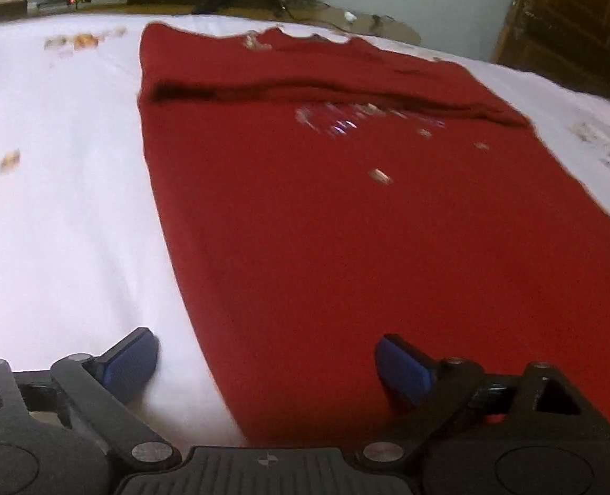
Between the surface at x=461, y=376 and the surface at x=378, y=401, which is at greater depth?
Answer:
the surface at x=378, y=401
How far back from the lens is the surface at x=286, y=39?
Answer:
381 millimetres
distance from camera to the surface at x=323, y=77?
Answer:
312 millimetres
